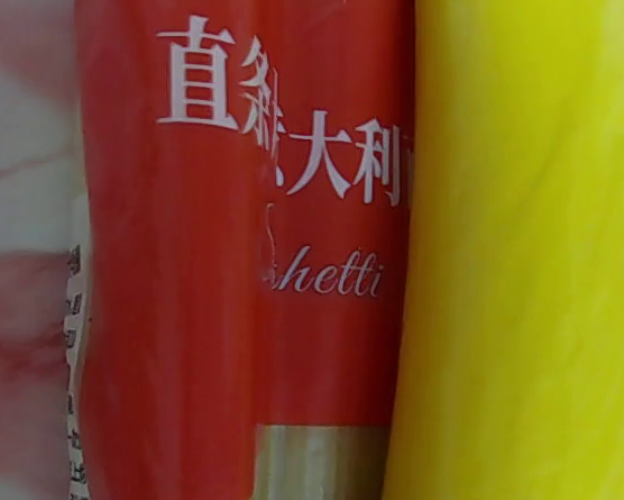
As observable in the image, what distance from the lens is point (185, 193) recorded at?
0.239ft

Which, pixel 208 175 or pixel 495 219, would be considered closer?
pixel 208 175

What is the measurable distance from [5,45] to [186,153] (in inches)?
2.05

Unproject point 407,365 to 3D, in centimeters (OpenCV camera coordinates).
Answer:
(1.3, 1.6, 10.4)

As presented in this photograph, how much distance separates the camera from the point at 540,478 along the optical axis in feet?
0.334

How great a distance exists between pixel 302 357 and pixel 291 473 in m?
0.015

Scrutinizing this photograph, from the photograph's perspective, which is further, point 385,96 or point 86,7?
point 385,96

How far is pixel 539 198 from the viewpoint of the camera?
0.352 feet

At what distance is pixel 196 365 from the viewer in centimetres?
7.1

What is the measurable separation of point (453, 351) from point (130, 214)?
49mm

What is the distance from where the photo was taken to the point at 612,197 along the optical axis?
117 millimetres

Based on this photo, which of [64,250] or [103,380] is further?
[64,250]

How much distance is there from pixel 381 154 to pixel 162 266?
0.150ft

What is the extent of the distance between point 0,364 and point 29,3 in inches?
2.21

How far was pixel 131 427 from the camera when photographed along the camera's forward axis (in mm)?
70

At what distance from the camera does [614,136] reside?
119 millimetres

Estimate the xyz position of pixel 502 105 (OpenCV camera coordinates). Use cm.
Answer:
(2.8, -2.1, 10.8)

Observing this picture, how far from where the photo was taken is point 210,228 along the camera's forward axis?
2.88 inches

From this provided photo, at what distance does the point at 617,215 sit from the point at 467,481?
5.1 cm

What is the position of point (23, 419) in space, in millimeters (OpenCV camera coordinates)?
(-41, 24, 102)

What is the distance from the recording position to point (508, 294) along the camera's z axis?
0.103 meters
